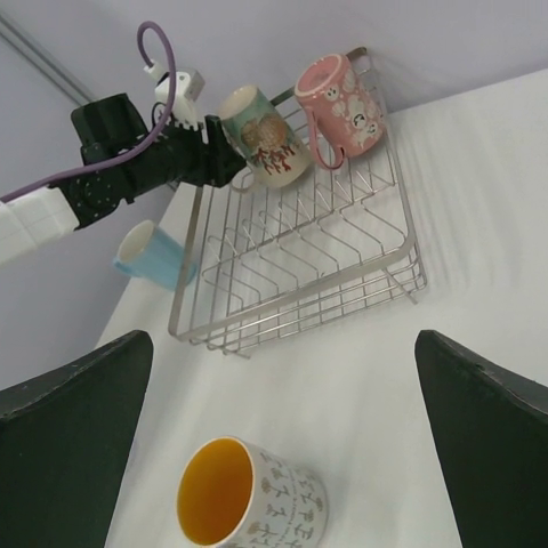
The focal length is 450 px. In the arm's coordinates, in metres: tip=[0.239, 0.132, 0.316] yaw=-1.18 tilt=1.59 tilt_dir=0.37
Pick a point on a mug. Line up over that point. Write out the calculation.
Mug: at (226, 508)
Going straight down, the gripper lands at: (502, 522)
Gap right in the image ~ -0.224 m
Gap up in the image ~ 0.028 m
Image right, in the arm's axes = (cos(yaw), sin(yaw)) = (cos(-1.18), sin(-1.18)) = (0.381, -0.925)
Image up, in the arm's axes = (-sin(yaw), cos(yaw)) = (0.925, 0.381)
Move = gap right * image right + gap up * image up = -0.224 * (0.381, -0.925) + 0.028 * (0.925, 0.381) = (-0.059, 0.218) m
Goal = tip + move = (0.239, 0.132) + (-0.059, 0.218) = (0.180, 0.350) m
Distance to move = sqrt((-0.059)**2 + 0.218**2) = 0.226 m
Lined up already (within 0.02 m)? 0.226 >= 0.02, so no
